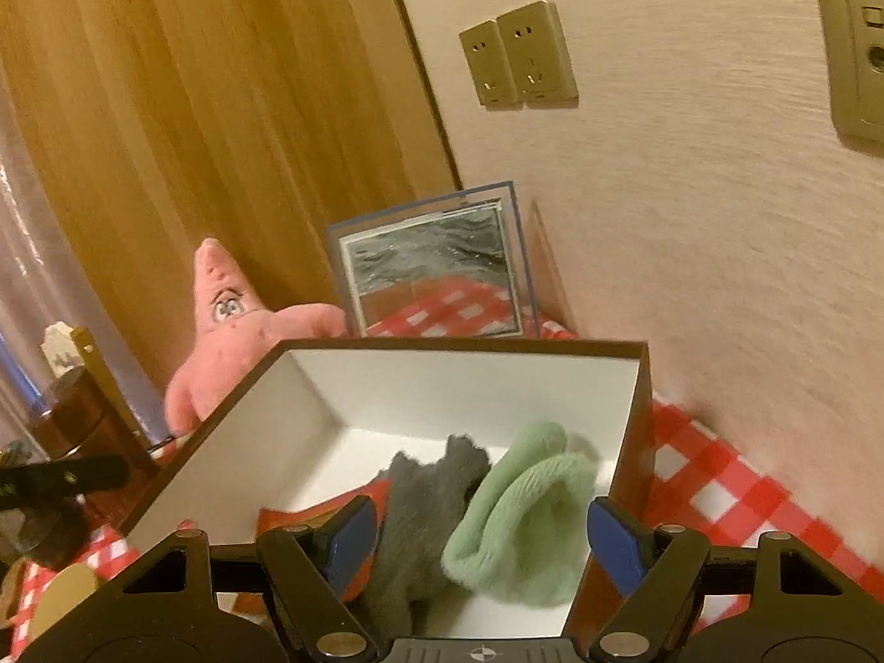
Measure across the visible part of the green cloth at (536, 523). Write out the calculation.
Real span ≈ 10.3 cm
Edges: (492, 600), (578, 451)
Span in the image = √((578 - 492)² + (600 - 451)²) = 172 px
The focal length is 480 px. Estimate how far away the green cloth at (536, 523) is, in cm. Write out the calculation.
Depth = focal length · real span / span in the image = 480 · 10.3 / 172 = 28.7 cm
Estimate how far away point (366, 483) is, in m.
0.432
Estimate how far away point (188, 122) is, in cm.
42.9
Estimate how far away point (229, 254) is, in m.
0.531
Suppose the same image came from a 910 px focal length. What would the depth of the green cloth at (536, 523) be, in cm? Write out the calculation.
Depth = focal length · real span / span in the image = 910 · 10.3 / 172 = 54.5 cm
